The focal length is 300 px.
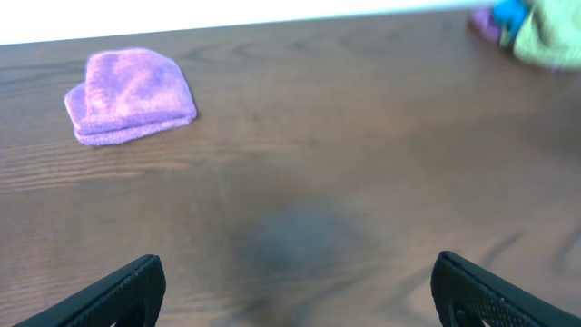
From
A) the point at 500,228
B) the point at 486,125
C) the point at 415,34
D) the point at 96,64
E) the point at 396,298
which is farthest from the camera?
the point at 415,34

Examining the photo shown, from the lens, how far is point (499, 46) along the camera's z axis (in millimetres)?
582

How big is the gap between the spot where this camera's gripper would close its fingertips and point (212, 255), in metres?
0.239

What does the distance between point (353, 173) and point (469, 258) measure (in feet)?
0.520

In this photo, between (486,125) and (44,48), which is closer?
(486,125)

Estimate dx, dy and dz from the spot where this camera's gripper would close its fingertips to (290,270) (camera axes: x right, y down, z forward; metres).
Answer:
(-0.002, 0.076, 0.209)

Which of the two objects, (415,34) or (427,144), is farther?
(415,34)

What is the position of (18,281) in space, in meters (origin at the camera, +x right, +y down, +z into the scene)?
(-0.269, 0.115, 0.287)

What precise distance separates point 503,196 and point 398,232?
153mm

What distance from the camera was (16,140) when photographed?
393 mm

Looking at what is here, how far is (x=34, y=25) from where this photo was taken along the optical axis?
0.538m

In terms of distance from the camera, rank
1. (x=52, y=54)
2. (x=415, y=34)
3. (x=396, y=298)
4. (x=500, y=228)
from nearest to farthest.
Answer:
(x=396, y=298) < (x=500, y=228) < (x=52, y=54) < (x=415, y=34)

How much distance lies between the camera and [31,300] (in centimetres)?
27.8

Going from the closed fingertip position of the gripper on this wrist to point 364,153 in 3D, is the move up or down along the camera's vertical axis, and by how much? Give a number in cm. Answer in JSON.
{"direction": "up", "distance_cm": 4.9}

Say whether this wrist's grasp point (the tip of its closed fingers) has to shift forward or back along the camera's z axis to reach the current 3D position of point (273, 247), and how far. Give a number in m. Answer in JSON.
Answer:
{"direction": "forward", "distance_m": 0.223}

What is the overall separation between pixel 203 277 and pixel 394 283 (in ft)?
0.636

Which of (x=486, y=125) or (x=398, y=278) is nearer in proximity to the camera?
(x=398, y=278)

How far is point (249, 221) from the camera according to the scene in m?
0.335

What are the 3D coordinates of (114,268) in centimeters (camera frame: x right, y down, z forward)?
(-18.1, 10.6, 29.8)

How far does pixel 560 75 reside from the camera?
1.734 ft

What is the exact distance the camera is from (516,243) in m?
0.331

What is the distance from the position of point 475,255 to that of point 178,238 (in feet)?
1.068

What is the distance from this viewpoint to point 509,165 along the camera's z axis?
1.309 ft

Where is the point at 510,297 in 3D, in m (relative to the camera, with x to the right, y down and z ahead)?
(0.048, 0.029, 0.064)

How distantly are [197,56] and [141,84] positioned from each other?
0.153m

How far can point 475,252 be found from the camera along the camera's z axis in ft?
1.059

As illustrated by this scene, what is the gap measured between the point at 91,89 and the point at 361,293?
0.419m
